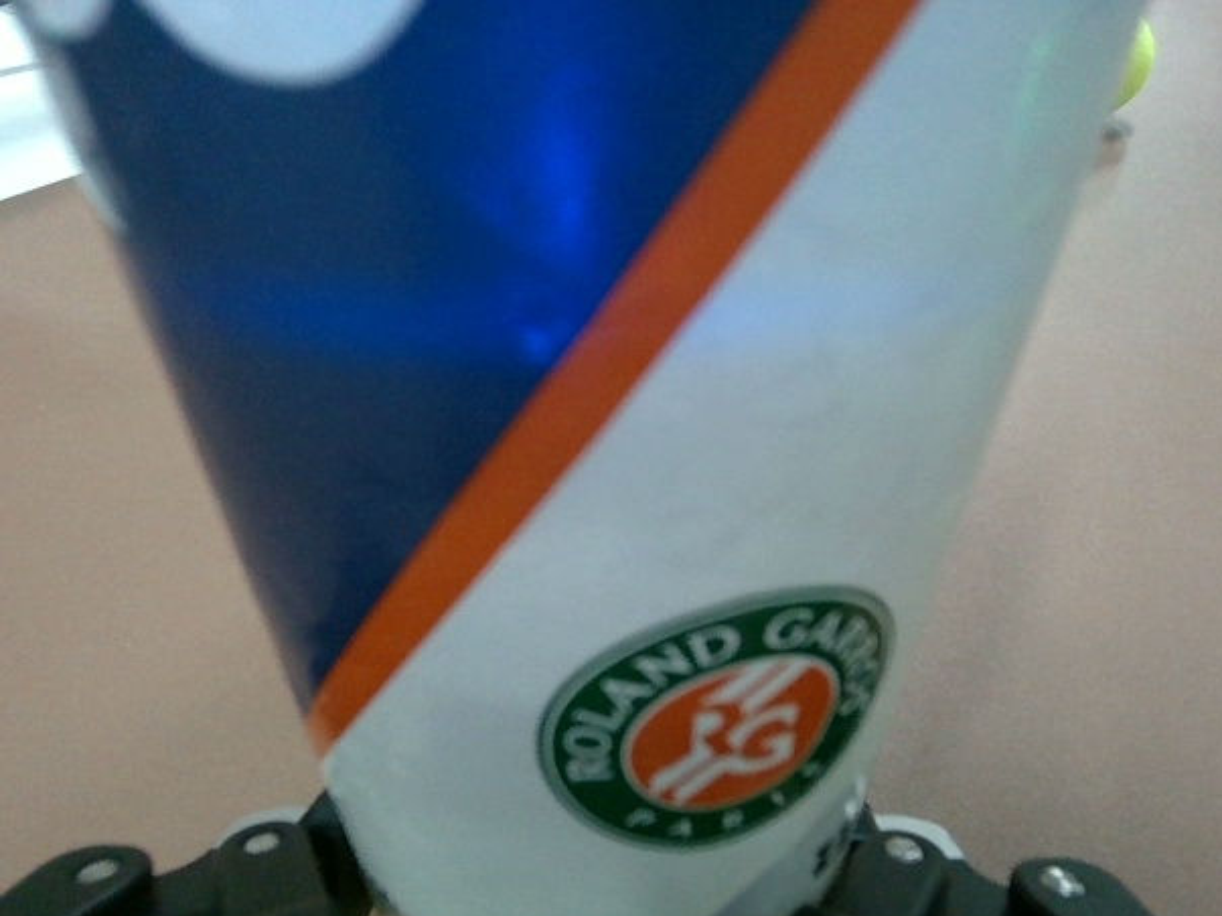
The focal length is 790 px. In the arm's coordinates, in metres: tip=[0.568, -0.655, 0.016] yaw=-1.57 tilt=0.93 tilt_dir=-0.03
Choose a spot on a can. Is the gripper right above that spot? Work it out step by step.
Can: at (588, 329)
Where the gripper would land: (606, 826)
Gap right in the picture ~ 0.002 m
Gap up in the picture ~ -0.029 m (measured parallel to the ground, though from here the point appears above the landing spot)
Picture right, in the arm's axes = (cos(yaw), sin(yaw)) = (cos(-1.57), sin(-1.57)) = (0.001, -1.000)
Picture up, in the arm's axes = (-sin(yaw), cos(yaw)) = (1.000, 0.001)
Move = gap right * picture right + gap up * picture up = 0.002 * (0.001, -1.000) + (-0.029) * (1.000, 0.001) = (-0.029, -0.002) m
Goal = tip + move = (0.568, -0.655) + (-0.029, -0.002) = (0.539, -0.657) m
Length of the move = sqrt((-0.029)**2 + (-0.002)**2) = 0.029 m
Lined up (within 0.02 m)? 0.029 >= 0.02, so no
